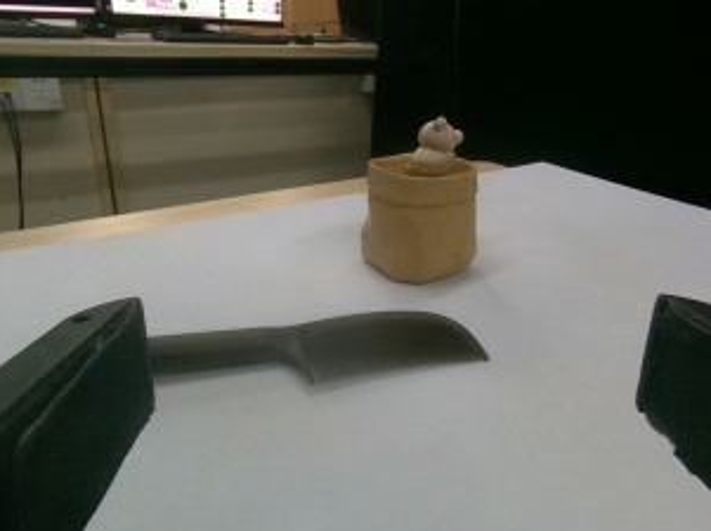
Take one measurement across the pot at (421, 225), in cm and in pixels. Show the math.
Actual span ≈ 7.3 cm
Edge pixels: (369, 199), (475, 199)
Span in pixels = 475 − 369 = 106 px
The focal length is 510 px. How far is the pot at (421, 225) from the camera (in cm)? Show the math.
Distance from the camera = focal length × actual span ÷ span in pixels = 510 × 7.3 ÷ 106 = 35.1 cm
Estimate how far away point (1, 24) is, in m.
1.375
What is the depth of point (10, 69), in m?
0.867
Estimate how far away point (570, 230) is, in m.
0.478
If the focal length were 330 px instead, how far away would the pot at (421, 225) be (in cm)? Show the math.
Distance from the camera = focal length × actual span ÷ span in pixels = 330 × 7.3 ÷ 106 = 22.7 cm
